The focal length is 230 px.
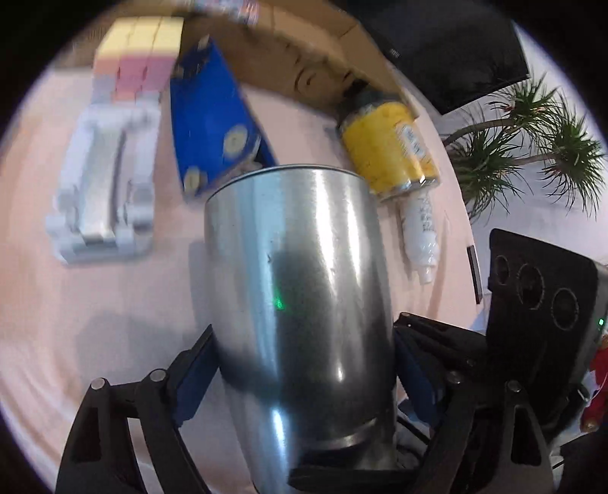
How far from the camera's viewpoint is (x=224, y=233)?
0.081m

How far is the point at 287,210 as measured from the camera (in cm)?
7.5

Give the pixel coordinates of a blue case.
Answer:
(212, 111)

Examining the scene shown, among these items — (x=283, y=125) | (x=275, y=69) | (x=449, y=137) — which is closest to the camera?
(x=275, y=69)

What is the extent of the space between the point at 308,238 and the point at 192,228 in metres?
0.084

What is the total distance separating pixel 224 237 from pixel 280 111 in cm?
17.1

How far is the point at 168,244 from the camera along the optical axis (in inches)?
4.47

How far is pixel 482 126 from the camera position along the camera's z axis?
0.894 meters

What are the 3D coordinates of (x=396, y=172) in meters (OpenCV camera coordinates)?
(0.079, -0.077, 0.183)

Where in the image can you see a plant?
(532,144)

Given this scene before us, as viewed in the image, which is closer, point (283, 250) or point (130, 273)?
point (283, 250)

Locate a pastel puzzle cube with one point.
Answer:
(138,49)

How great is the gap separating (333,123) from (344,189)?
7.89 inches

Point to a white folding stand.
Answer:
[102, 190]

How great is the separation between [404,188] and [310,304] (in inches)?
6.30

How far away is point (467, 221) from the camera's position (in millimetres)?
606

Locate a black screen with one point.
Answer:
(455, 49)

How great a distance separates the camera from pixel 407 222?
24.8 cm

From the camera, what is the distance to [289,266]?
75 millimetres

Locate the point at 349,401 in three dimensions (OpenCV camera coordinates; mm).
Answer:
(16, 51, 73)

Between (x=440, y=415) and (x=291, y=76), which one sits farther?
(x=291, y=76)

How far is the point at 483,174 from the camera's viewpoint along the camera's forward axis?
3.062 feet

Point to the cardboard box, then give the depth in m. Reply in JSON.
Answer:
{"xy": [304, 61], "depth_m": 0.143}
